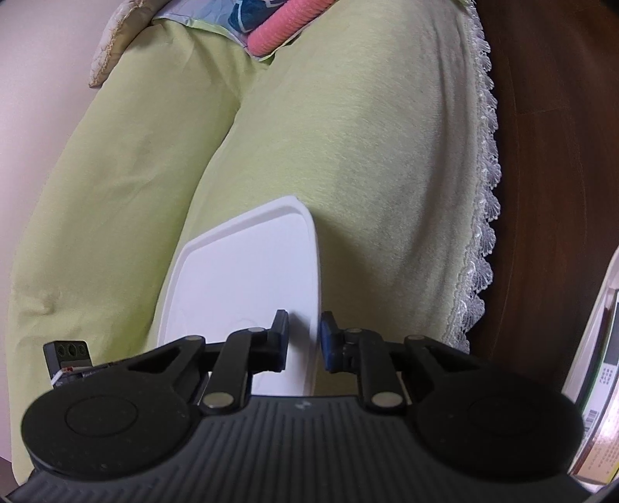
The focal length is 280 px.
estimated depth of the spot at 466,182 (mm): 345
camera range to the spot at 92,219 (mm): 590
distance the spot at 421,214 to the spot at 531,334 (mm): 325
the spot at 498,43 depth (mm): 552
greater camera distance (the spot at 91,172, the spot at 357,276): spot at 91,172
the spot at 421,214 or the spot at 531,334 farther away: spot at 531,334
